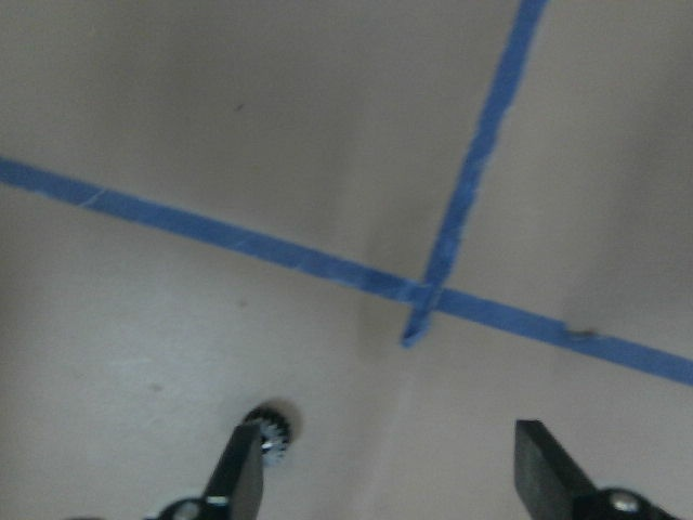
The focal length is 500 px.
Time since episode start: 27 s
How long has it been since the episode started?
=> 27 seconds
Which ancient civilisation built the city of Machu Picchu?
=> The Inca
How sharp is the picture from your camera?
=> Rather blurry and soft
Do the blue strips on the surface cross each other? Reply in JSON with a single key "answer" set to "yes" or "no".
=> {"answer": "yes"}
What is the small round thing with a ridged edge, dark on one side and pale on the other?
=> It looks like a small gear or a ridged knob.
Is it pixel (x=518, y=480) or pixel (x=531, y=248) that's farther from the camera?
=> Pixel (x=531, y=248) sits farther back.
